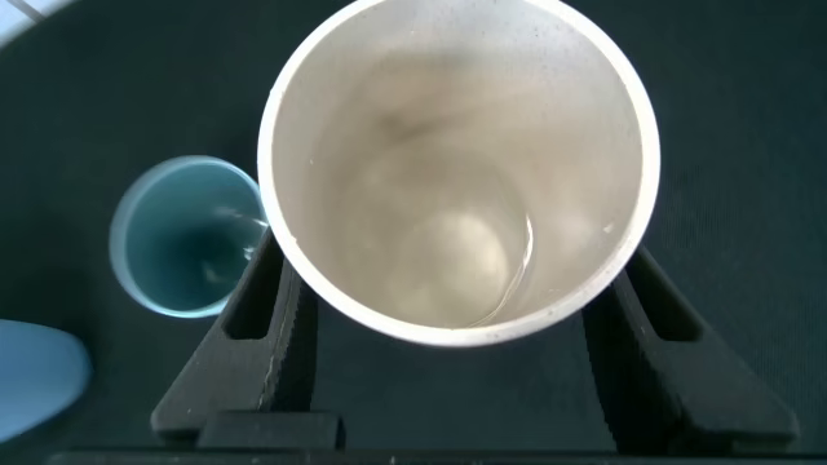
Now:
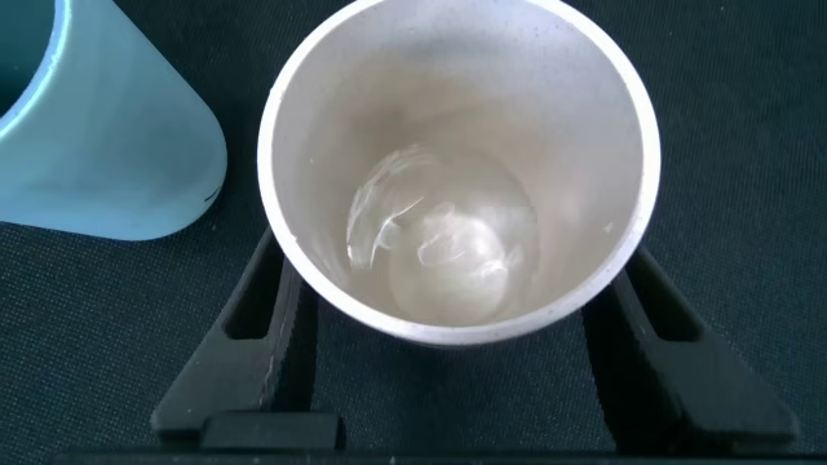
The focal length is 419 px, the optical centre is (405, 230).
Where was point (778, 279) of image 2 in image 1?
[690, 300]
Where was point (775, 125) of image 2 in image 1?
[681, 192]
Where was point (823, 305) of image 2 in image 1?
[723, 315]
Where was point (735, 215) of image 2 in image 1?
[657, 257]
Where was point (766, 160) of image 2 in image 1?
[676, 217]
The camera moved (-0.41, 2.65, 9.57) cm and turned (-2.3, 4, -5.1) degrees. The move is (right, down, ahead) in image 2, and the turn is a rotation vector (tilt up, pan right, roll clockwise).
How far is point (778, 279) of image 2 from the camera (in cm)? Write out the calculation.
Same point in image 1: (690, 300)
Lens distortion: small
Corrected for the turn = (690, 300) rotated by (2.3, -4, 5.1) degrees = (641, 303)
Parallax in x = 641 - 778 = -137 px
Pixels from centre = 641 - 405 = 236 px
Depth = (focal length * move right - pixels from centre * move ahead) / parallax = (419 * (-0.41) - 236 * 9.57) / (-137) = (-171.79 - 2258.52) / (-137) = -2430.31 / (-137) = 17.7 cm
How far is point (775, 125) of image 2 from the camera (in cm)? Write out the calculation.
Same point in image 1: (681, 192)
Lens distortion: small
Corrected for the turn = (681, 192) rotated by (2.3, -4, 5.1) degrees = (645, 199)
Parallax in x = 645 - 775 = -130 px
Pixels from centre = 645 - 405 = 240 px
Depth = (focal length * move right - pixels from centre * move ahead) / parallax = (419 * (-0.41) - 240 * 9.57) / (-130) = (-171.79 - 2296.8) / (-130) = -2468.59 / (-130) = 19.0 cm
